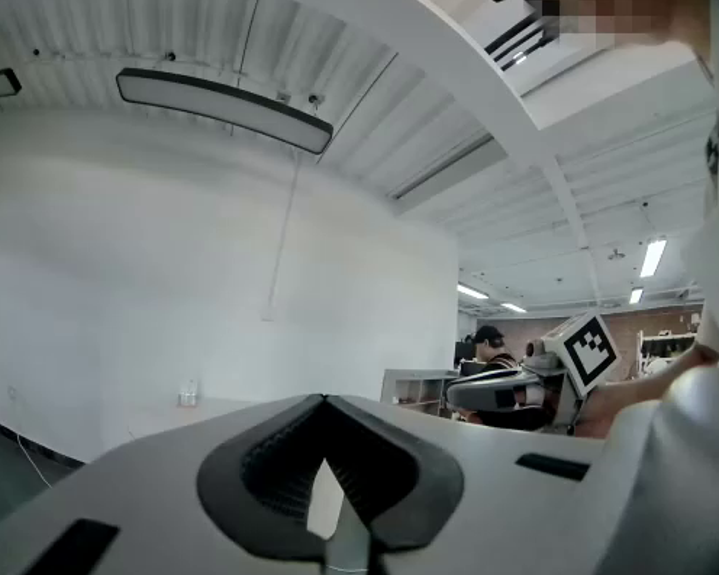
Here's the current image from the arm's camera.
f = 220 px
Input: Work out how far point (312,165) is from the camera's viewpoint.
Output: Roughly 1.66 m
Input: hey which is further back, point (354,346) or point (383,110)
Output: Point (354,346)
Input: Camera-to-point (325,309) range?
Output: Roughly 1.56 m
Input: Find the distance between point (187,297) and the camera.
Output: Roughly 1.07 m
Input: What depth does the camera see point (332,215) at?
Output: Roughly 1.69 m
Input: How far does point (135,288) lie from the point of view of this shot?
Output: Roughly 0.90 m
